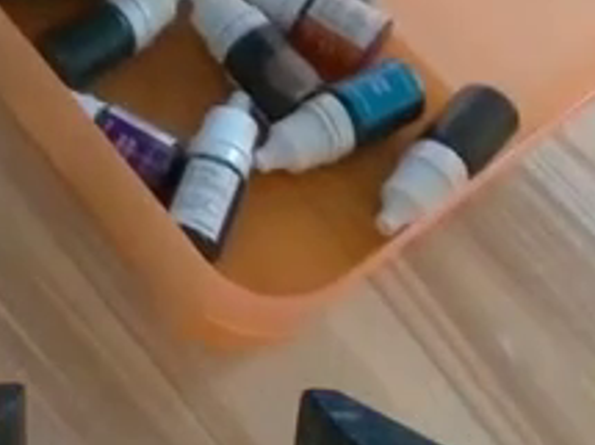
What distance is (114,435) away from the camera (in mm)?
219

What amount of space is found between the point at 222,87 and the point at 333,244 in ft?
0.18

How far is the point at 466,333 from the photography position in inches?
9.86

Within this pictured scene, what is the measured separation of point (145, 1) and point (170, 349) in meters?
0.10

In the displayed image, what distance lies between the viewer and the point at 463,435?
23.8 cm

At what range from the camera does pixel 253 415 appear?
22.8 cm

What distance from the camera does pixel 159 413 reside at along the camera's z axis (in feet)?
0.73

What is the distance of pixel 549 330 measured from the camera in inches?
10.07

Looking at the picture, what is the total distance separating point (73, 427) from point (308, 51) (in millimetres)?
122

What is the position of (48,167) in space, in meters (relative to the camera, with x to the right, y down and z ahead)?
(-0.070, -0.016, 0.245)

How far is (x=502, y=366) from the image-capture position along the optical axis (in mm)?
249

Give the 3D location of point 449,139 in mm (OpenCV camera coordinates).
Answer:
(37, -21, 250)

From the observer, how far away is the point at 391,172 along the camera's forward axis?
26.2cm

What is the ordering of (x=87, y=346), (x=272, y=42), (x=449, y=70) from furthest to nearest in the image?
(x=449, y=70) → (x=272, y=42) → (x=87, y=346)

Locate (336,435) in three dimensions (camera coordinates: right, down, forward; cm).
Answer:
(0.4, 2.2, 9.4)

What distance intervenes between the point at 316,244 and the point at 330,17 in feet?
0.20

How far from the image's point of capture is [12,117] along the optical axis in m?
0.25

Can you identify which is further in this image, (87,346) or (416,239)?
(416,239)

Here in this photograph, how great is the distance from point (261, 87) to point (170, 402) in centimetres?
8.8

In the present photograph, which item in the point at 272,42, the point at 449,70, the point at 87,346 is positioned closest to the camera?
the point at 87,346

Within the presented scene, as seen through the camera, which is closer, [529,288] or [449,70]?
[529,288]

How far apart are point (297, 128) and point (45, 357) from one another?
0.09m

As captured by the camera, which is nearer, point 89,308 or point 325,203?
point 89,308
